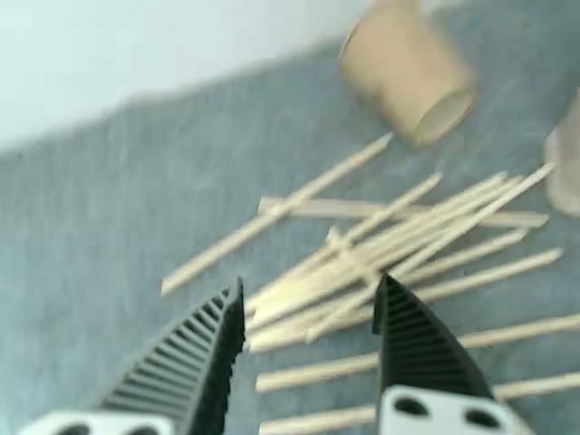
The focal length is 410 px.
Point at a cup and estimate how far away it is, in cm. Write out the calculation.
Pixel: (408, 76)
Opposite edges: (361, 19), (461, 120)
Size in pixels = sqrt((461 - 361)^2 + (120 - 19)^2) = 142 px
Actual size: about 10.4 cm
Depth = focal length * actual size / size in pixels = 410 * 10.4 / 142 = 30.0 cm
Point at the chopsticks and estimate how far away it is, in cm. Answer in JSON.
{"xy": [389, 263], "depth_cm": 26.4}
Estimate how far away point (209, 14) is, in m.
0.35
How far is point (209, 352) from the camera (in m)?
0.09
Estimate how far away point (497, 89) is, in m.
0.33
